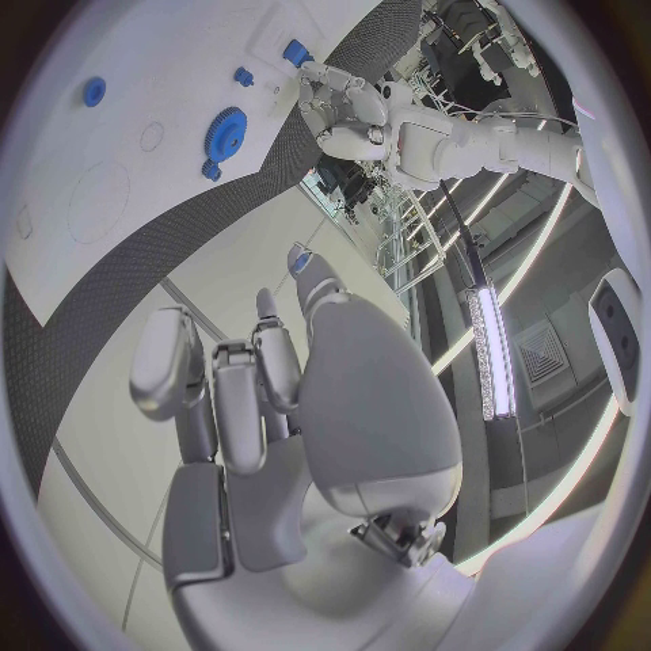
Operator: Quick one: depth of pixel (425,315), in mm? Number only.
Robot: 2490
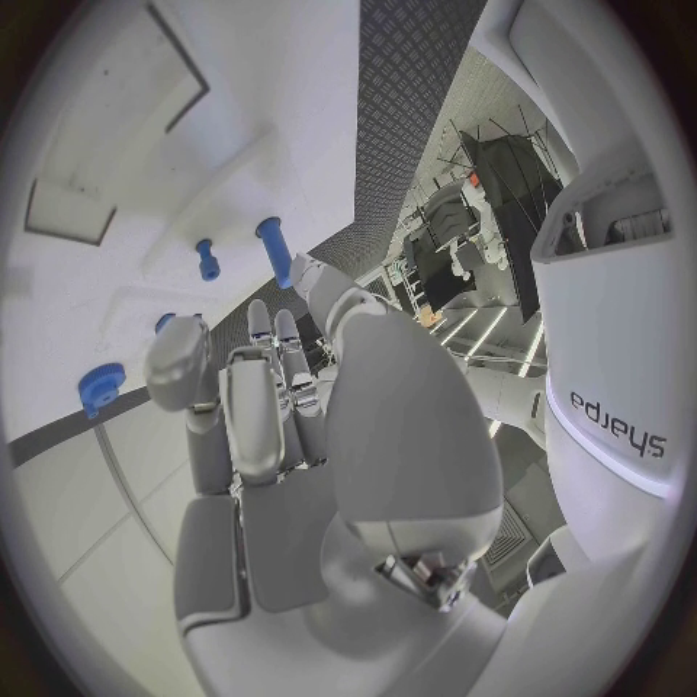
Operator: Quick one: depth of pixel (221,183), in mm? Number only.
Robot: 79
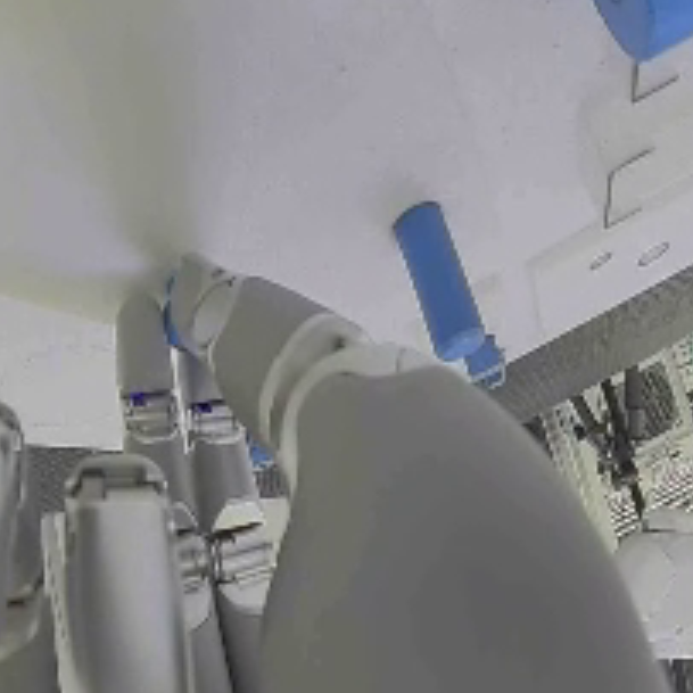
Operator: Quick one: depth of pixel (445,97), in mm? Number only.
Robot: 124
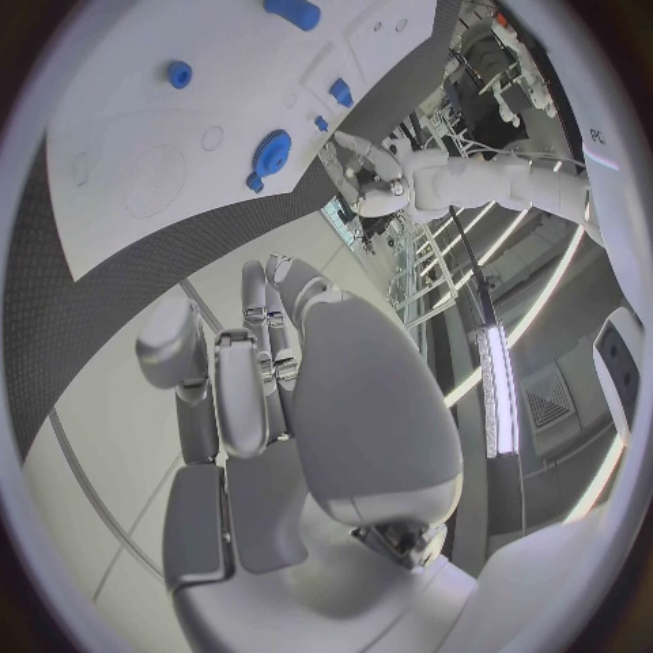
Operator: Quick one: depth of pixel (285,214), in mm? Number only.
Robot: 450
